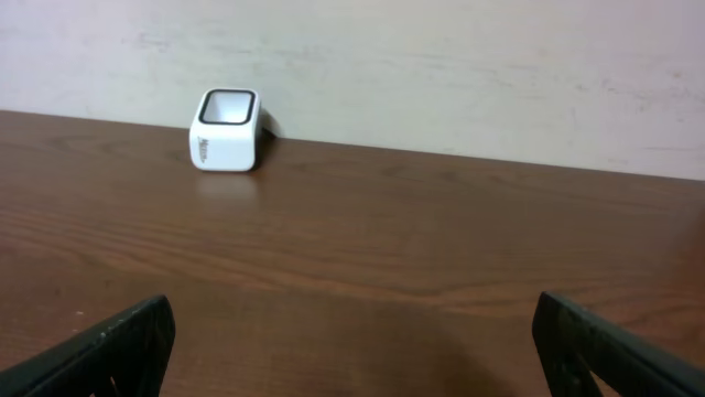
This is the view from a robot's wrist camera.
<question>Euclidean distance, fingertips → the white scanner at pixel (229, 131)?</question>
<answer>about 16.8 inches</answer>
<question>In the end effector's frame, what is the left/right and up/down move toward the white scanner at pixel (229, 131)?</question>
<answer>left 6.4 inches / down 1.8 inches</answer>
